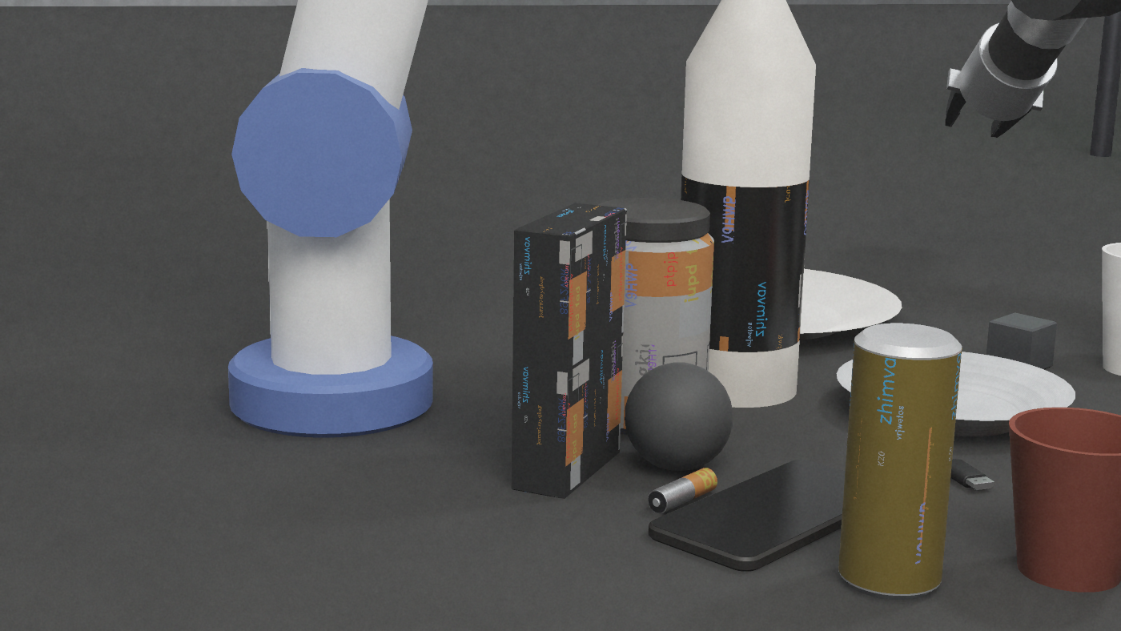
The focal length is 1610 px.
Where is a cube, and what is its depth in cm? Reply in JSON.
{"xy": [1022, 339], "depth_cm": 119.5}
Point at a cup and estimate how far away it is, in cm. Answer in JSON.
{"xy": [1067, 497], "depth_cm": 81.5}
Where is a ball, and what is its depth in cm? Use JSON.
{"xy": [678, 416], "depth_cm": 95.7}
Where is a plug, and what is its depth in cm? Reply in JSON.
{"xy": [970, 476], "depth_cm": 97.2}
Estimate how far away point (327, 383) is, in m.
1.036
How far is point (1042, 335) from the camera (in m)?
1.200
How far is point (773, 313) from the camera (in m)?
1.102
